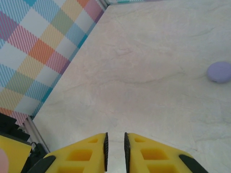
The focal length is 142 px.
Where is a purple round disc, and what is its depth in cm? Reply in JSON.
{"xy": [218, 72], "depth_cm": 31.0}
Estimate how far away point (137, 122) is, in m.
0.38
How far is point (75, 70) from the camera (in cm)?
65.2
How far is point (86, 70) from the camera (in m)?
0.61
